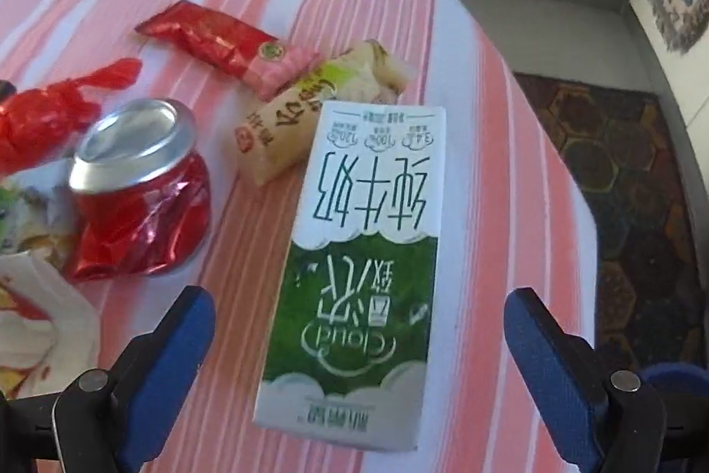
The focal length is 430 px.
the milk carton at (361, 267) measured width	4.4 cm
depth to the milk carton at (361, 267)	12.2 cm
